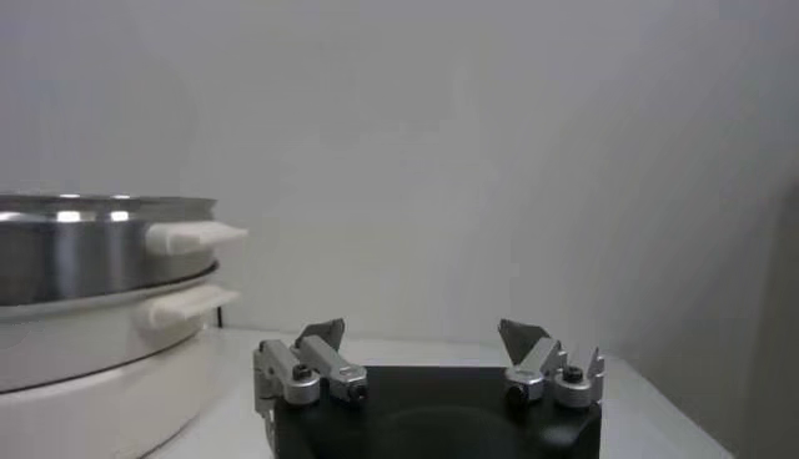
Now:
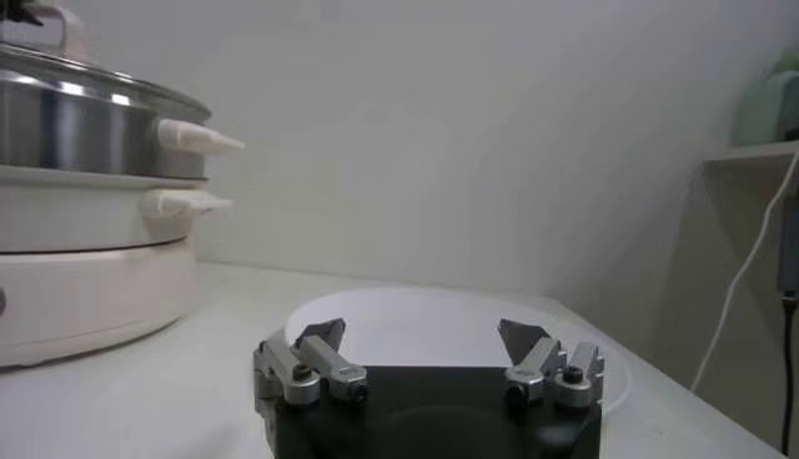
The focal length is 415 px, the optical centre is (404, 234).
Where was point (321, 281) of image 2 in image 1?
[354, 346]
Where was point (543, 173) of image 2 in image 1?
[592, 213]
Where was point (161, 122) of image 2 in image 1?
[149, 231]
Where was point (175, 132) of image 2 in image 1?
[164, 240]
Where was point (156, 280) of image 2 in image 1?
[158, 390]
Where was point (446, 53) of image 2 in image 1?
[470, 93]
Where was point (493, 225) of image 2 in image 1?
[539, 273]
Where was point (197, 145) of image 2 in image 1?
[186, 249]
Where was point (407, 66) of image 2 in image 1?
[430, 112]
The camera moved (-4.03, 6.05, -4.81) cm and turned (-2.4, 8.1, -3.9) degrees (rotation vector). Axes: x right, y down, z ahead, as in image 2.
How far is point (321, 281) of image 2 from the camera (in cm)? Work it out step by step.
Same point in image 1: (354, 346)
Lens distortion: small
With the camera's turn undone = (354, 346) rotated by (2.4, -8.1, 3.9) degrees = (287, 325)
Disparity in y = 325 - 281 = 44 px
Pixels from centre = 325 - 234 = 91 px
Depth = (focal length × move down - pixels from centre × move ahead) / disparity = (415 × 6.05 - 91 × (-4.81)) / 44 = (2510.75 - (-437.71)) / 44 = 2948.46 / 44 = 67.0 cm
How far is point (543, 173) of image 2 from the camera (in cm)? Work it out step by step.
Same point in image 1: (592, 213)
Lens distortion: small
With the camera's turn undone = (592, 213) rotated by (2.4, -8.1, 3.9) degrees = (527, 207)
Disparity in y = 207 - 173 = 34 px
Pixels from centre = 207 - 234 = -27 px
Depth = (focal length × move down - pixels from centre × move ahead) / disparity = (415 × 6.05 - (-27) × (-4.81)) / 34 = (2510.75 - 129.87) / 34 = 2380.88 / 34 = 70.0 cm
